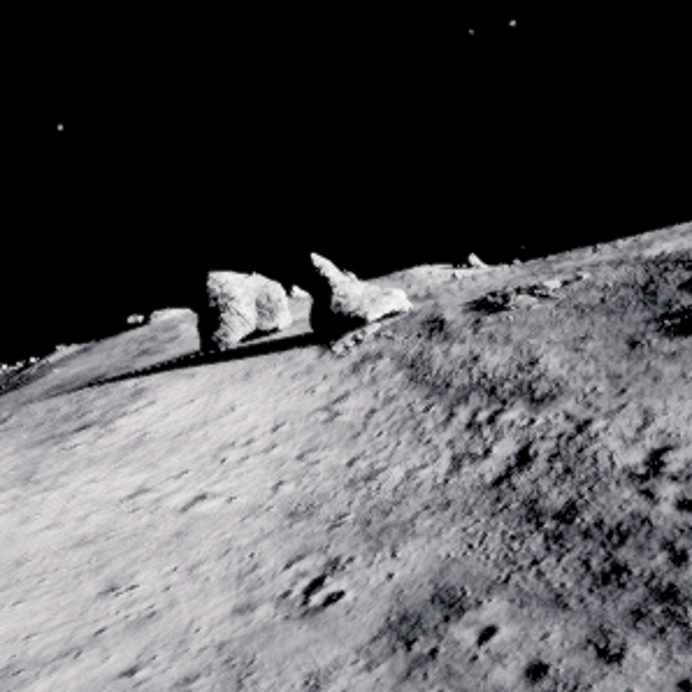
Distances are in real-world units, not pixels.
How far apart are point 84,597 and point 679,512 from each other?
14.1 metres

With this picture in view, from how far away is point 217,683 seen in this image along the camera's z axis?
1307 cm

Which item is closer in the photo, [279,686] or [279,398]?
[279,686]

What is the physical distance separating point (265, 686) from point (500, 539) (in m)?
7.31

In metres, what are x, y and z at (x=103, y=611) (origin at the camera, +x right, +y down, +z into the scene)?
(-5.65, 6.05, 17.86)

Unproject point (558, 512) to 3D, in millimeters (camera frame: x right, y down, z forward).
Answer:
(5186, 3970, 18961)

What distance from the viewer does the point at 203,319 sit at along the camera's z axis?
198ft

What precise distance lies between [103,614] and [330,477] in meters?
11.0

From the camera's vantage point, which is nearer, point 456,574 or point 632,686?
point 632,686

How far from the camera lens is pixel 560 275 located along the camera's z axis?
50437mm

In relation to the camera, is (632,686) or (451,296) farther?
(451,296)

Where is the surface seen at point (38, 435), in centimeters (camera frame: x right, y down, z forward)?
(-1637, 457, 3976)

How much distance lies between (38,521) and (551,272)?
3868 cm

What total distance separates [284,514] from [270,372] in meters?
21.6

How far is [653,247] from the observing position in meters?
51.5

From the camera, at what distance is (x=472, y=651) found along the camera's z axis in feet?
40.4

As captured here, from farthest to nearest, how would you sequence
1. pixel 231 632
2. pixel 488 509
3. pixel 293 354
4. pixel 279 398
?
pixel 293 354, pixel 279 398, pixel 488 509, pixel 231 632

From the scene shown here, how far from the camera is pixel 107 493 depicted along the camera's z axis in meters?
28.9

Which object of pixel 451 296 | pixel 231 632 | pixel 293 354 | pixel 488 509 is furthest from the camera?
pixel 451 296

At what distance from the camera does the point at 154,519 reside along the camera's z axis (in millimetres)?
25516

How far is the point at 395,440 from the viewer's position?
30.0 metres

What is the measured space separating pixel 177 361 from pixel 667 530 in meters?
47.2

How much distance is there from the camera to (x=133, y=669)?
14351 millimetres
